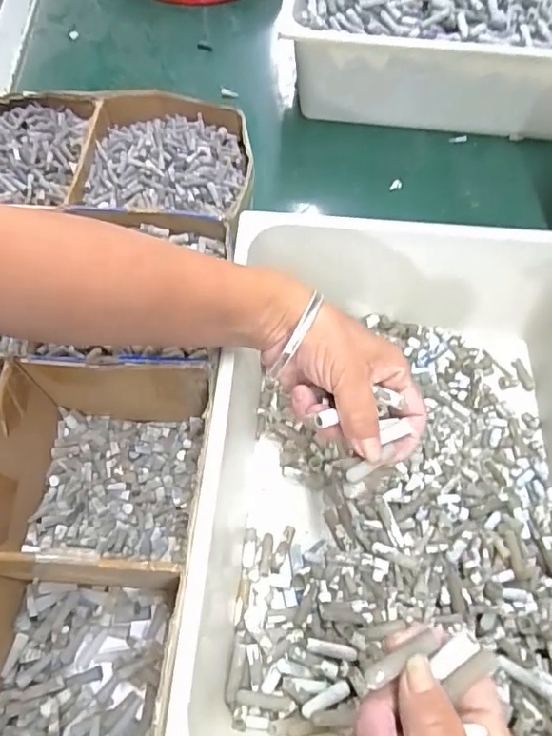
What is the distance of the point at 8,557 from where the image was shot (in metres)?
0.296

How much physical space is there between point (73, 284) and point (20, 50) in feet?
1.871

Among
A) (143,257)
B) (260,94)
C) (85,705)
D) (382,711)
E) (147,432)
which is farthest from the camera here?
(260,94)

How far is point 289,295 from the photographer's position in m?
0.322

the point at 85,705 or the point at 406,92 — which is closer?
the point at 85,705

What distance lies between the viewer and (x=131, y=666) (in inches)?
14.12

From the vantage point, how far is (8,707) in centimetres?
34.6

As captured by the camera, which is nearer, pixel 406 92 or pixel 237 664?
pixel 237 664

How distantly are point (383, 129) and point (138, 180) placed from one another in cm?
31.5

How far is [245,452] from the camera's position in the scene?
44.8 cm

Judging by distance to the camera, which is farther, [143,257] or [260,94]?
[260,94]

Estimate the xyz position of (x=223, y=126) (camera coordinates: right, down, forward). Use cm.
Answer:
(-4.6, -20.7, 45.2)

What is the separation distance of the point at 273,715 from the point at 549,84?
594 millimetres

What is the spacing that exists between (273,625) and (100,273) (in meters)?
0.263

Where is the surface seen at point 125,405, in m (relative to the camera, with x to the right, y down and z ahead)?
(-0.117, 0.028, 0.414)

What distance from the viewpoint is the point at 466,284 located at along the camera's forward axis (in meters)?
0.448

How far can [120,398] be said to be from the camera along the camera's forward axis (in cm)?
40.2

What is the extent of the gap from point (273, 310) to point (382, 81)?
37.1 cm

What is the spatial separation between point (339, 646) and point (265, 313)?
0.754ft

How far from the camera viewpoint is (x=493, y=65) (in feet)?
1.709

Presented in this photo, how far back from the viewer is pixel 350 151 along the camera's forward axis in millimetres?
594

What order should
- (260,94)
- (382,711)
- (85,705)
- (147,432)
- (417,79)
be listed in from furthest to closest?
(260,94), (417,79), (147,432), (85,705), (382,711)

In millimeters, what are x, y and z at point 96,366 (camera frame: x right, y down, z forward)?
(-117, -2, 347)
